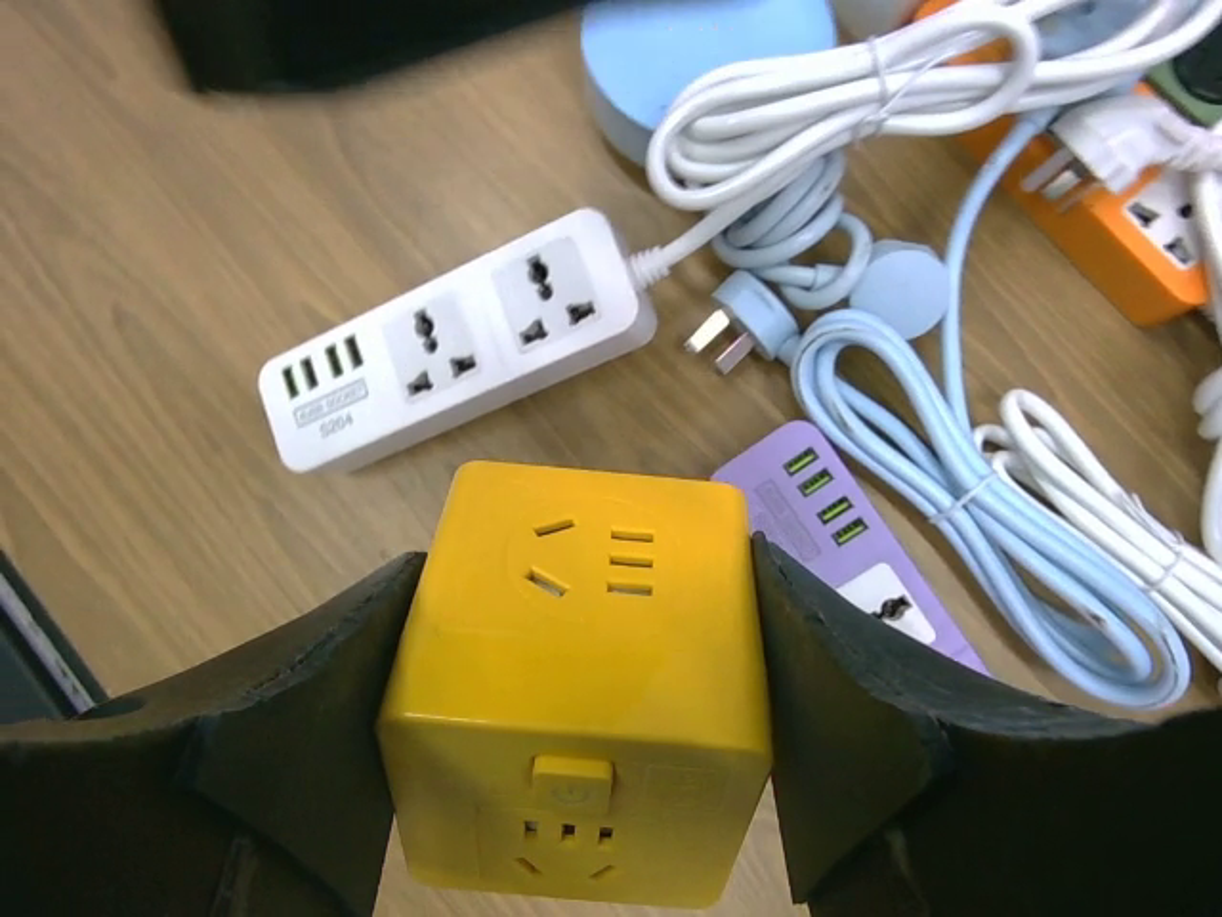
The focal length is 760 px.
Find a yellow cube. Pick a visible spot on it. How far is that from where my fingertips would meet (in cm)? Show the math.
Where the fingertips would meet: at (588, 562), depth ≈ 14.9 cm
Yellow cube: at (575, 721), depth ≈ 11.0 cm
Forward = object depth - fingertip depth = 11.0 - 14.9 = -3.9 cm
Right of the fingertips ≈ 0.0 cm
Down from the fingertips ≈ 1.8 cm
Distance = √(forward² + right² + down²) = √((-3.9)² + 0.0² + 1.8²) = 4.3 cm
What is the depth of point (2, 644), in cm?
33.8
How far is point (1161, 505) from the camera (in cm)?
30.2
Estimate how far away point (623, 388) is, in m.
0.324
